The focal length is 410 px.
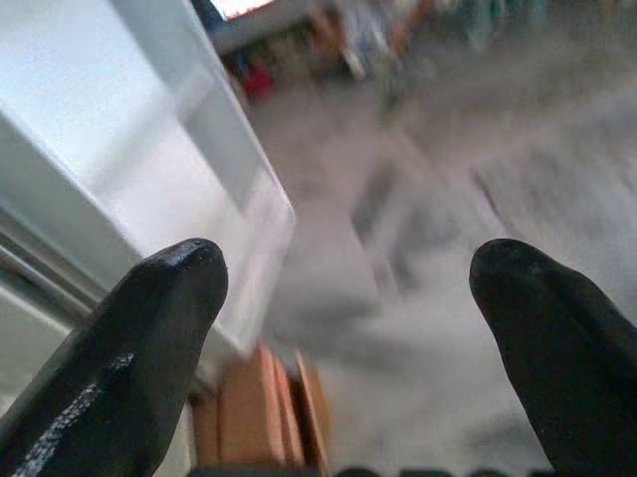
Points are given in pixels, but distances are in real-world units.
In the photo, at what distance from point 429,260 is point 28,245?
0.811 m

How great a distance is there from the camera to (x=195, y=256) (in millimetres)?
87

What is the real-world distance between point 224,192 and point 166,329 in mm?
744

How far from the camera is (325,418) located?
832 mm

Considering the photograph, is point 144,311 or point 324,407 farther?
point 324,407

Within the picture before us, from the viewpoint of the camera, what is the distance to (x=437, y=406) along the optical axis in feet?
2.609

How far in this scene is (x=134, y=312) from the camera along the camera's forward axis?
66 millimetres

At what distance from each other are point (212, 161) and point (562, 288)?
2.392 ft

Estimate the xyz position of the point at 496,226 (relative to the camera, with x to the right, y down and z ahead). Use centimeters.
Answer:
(43.6, -3.3, 100.9)

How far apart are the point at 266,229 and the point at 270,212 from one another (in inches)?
1.63

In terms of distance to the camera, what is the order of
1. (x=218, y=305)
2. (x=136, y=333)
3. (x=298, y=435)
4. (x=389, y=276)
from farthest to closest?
(x=389, y=276) → (x=298, y=435) → (x=218, y=305) → (x=136, y=333)

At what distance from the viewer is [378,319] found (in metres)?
0.931

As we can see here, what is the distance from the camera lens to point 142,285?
7.3cm

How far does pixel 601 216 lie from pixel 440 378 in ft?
1.800

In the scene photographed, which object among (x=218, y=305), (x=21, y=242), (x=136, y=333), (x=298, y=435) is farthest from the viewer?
(x=298, y=435)

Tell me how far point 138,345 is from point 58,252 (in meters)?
0.470

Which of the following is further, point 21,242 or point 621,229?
point 621,229

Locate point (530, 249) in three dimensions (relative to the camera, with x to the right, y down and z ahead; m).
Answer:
(0.047, 0.002, 0.090)

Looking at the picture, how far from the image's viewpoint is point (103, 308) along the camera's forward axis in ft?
0.227

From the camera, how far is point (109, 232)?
44.1cm

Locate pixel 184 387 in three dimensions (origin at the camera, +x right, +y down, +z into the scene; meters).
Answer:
(-0.028, 0.031, 0.083)

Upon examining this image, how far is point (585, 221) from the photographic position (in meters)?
0.944

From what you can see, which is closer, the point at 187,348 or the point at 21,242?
the point at 187,348
